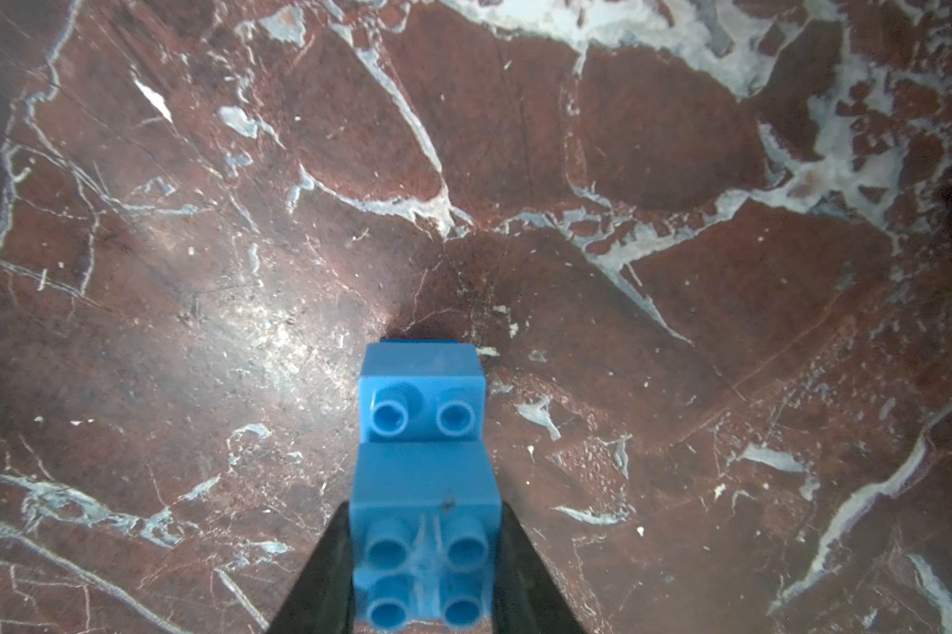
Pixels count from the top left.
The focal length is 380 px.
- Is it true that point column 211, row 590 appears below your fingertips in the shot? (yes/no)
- Yes.
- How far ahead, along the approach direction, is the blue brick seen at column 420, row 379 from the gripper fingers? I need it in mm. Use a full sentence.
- The fingertips would draw even with the blue brick seen at column 420, row 379 after a forward move of 14 mm.
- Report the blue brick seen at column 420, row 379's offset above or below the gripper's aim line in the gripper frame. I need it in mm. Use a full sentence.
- For the arm to point straight at the blue brick seen at column 420, row 379, its up/down shift in the gripper's own frame is 31 mm up.
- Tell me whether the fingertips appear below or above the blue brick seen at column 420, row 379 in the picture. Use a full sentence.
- The fingertips appear below the blue brick seen at column 420, row 379 in the picture.
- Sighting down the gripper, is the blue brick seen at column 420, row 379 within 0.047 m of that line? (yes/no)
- Yes.
